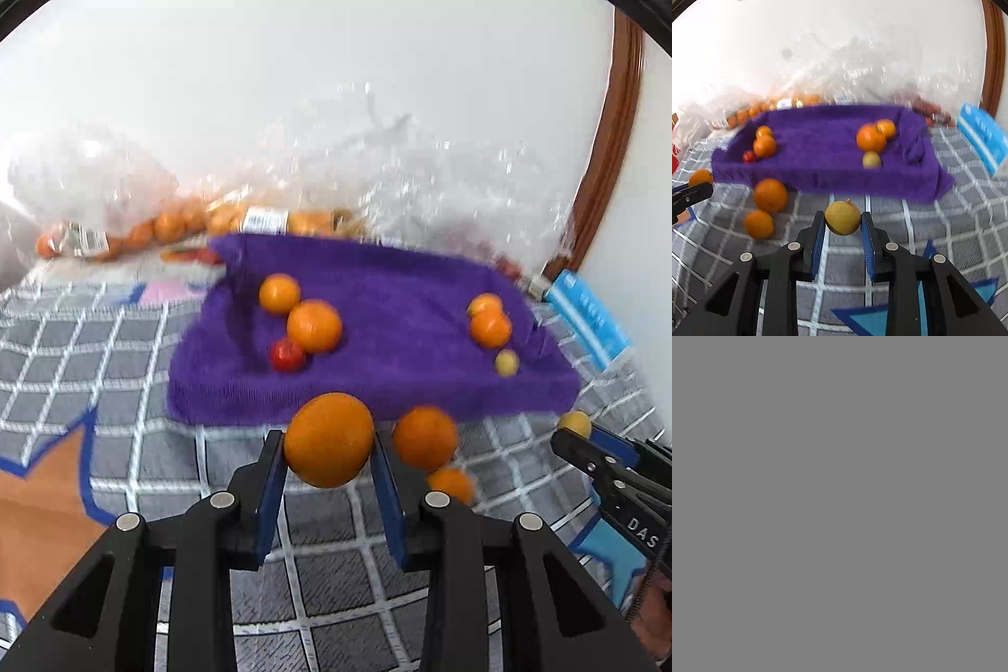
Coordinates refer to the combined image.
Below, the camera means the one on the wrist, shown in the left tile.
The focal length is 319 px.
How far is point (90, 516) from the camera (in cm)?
12.0
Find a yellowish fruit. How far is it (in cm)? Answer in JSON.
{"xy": [575, 424], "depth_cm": 15.8}
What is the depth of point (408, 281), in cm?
35.5
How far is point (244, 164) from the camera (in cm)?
33.3
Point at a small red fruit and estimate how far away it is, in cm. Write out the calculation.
Pixel: (287, 354)
Edges: (273, 344), (299, 369)
Apparent size = √((299 − 273)² + (369 − 344)²) = 36 px
Real size ≈ 2.5 cm
Distance from the camera = focal length × real size / apparent size = 319 × 2.5 / 36 = 22.2 cm
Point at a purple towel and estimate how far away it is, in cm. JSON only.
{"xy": [385, 383], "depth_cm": 19.1}
